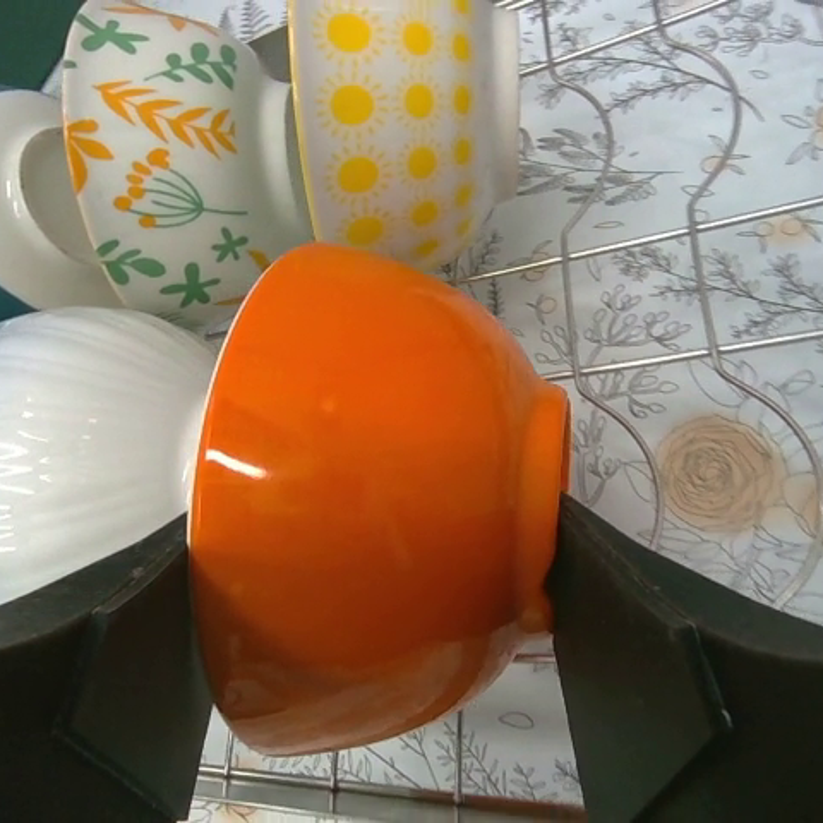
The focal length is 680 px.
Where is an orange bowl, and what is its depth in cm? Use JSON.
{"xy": [383, 470], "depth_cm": 11.0}
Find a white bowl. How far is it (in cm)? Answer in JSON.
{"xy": [43, 458], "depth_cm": 15.4}
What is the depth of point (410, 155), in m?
0.171
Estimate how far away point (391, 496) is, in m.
0.110
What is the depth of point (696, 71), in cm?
27.0
